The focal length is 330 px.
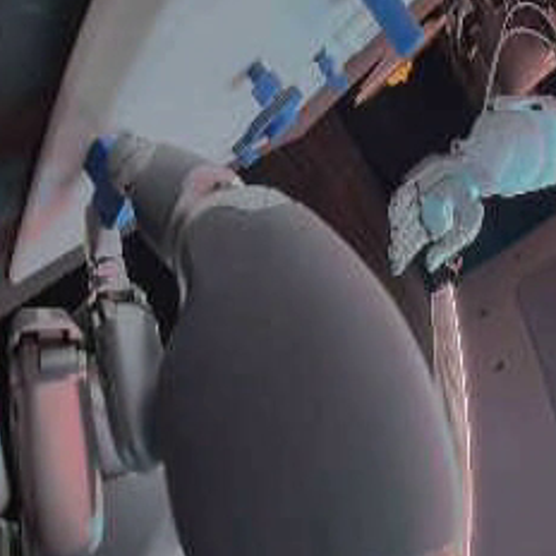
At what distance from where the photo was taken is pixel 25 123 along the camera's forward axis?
0.070m

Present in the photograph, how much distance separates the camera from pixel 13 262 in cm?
12.1

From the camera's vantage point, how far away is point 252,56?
4.87 inches

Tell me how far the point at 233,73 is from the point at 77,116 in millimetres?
67

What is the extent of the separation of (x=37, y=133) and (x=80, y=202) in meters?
0.055

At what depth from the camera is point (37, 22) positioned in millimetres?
50

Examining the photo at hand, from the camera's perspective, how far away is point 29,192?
95mm

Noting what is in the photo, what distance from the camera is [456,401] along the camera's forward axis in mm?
1801

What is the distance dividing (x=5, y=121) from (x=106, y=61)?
3.3 cm

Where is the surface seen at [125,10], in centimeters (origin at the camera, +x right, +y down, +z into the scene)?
(-3.2, -5.1, 6.0)

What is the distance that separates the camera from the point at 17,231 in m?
0.110

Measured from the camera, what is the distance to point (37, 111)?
71 millimetres

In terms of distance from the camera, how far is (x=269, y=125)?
27.8 centimetres

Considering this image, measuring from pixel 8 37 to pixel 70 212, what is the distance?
95 mm

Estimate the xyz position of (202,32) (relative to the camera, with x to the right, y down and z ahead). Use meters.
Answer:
(-0.019, -0.057, 0.081)

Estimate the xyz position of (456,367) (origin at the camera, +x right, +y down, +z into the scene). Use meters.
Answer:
(1.181, 0.449, 1.979)

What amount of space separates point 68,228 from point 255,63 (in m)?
0.114
